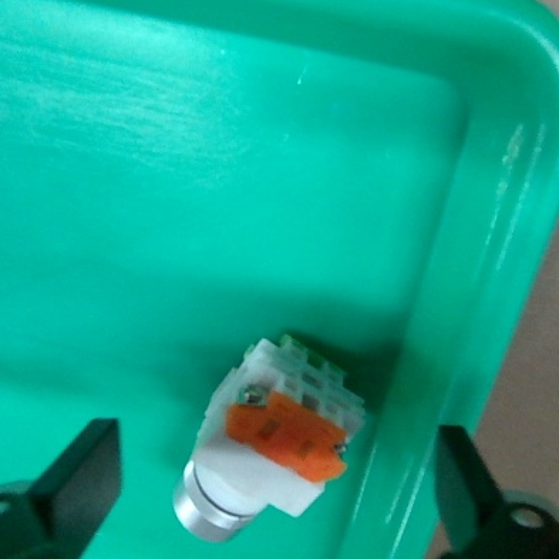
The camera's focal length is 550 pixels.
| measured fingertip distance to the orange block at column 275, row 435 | 2 centimeters |
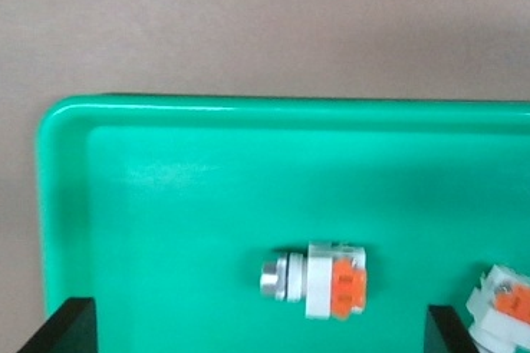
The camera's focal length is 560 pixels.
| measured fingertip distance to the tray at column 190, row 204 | 19 centimeters |
